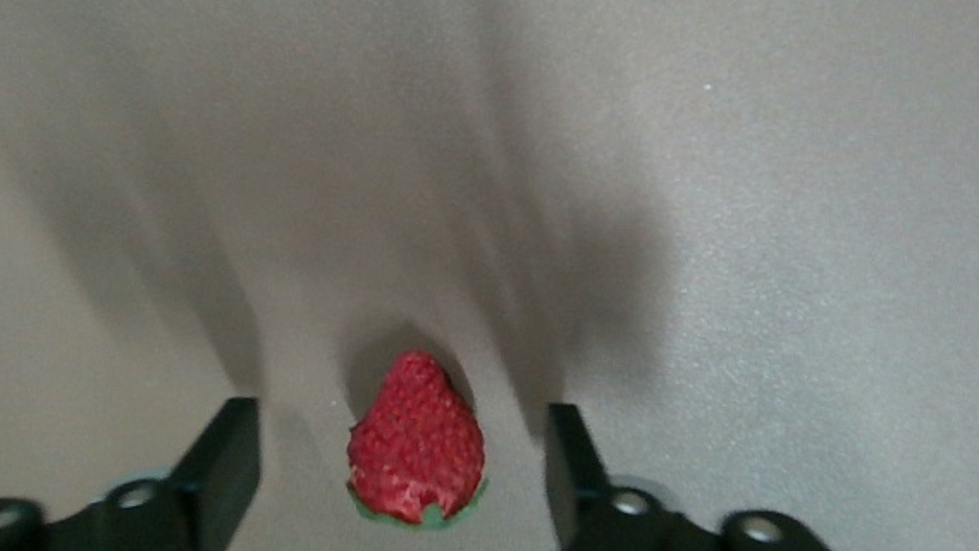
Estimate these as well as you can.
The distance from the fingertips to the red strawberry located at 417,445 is 22 mm.
